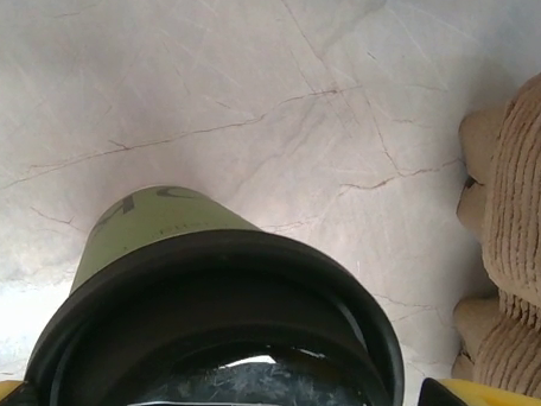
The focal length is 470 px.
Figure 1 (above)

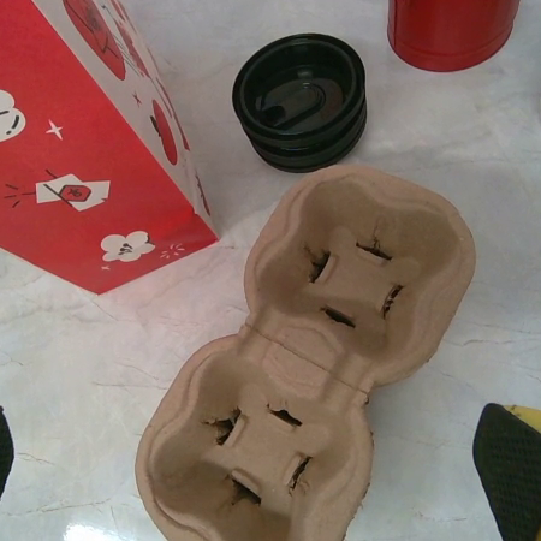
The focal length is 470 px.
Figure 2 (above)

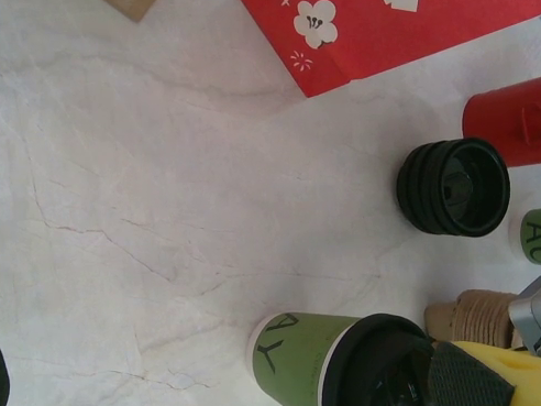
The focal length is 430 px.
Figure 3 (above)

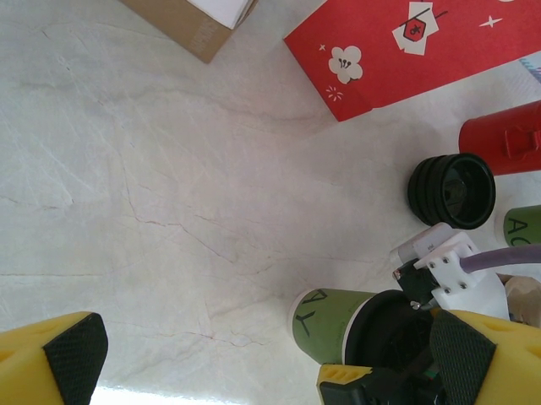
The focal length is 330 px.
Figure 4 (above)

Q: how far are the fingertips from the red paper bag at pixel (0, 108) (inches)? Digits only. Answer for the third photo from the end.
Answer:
6.5
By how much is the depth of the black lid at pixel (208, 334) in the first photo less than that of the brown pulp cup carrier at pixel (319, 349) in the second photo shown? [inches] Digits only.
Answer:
5.8
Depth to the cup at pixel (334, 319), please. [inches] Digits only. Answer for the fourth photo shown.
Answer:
10.2
